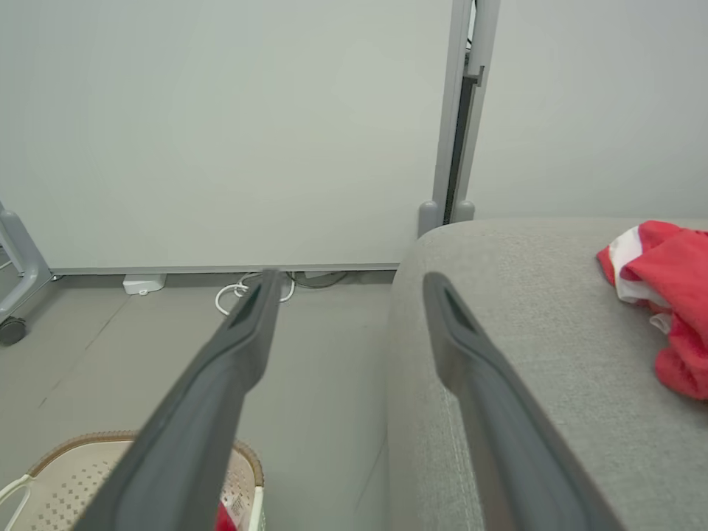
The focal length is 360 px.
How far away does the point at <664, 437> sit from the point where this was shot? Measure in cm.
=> 21.5 cm
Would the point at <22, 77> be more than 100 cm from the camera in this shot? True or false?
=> false
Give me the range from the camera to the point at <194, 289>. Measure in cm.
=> 92.3 cm
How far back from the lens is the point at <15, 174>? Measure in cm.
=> 73.7 cm
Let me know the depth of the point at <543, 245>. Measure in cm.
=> 40.1 cm
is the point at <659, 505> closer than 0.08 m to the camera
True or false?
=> false
